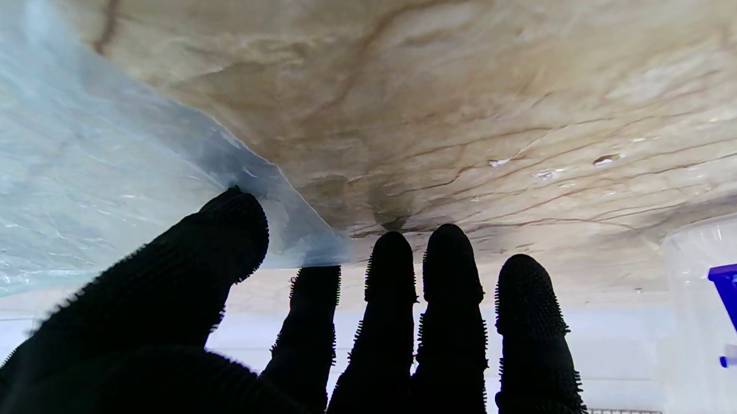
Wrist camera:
Would you say the point at <571, 109> is behind the point at <429, 205>, depth-wise, from the camera's view? Answer yes or no.
no
From where this photo was taken, how far away is the point at <215, 187>, in inches?
~4.0 inches
How far does the point at <215, 187> sit from the point at <197, 258>, in inches?
~1.5 inches
how much deeper in the frame is the point at <92, 259> than the point at <696, 42>
Measure in inches.
~5.1 inches
How far is the point at <92, 259> to the point at <571, 109>, in inches?
~9.1 inches
How far into the scene is the point at <197, 258>, counting from the camera, in inches?
~2.8 inches
